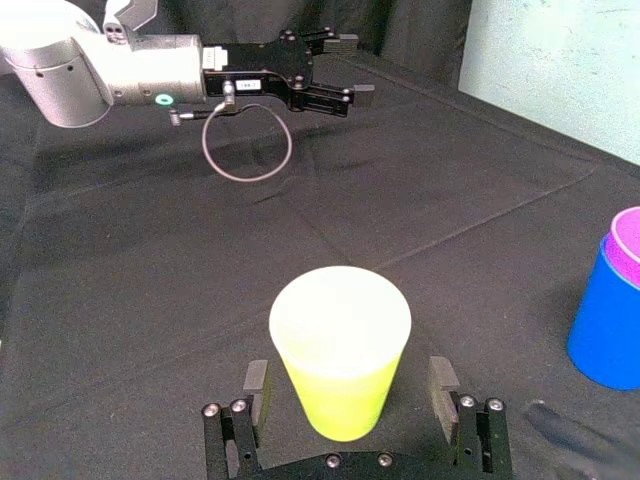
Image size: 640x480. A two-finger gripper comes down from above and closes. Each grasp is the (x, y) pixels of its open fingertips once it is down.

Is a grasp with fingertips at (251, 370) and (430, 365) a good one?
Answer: Yes

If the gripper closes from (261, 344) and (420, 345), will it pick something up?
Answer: Yes

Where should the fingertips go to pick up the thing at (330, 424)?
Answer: [[256, 359], [425, 355]]

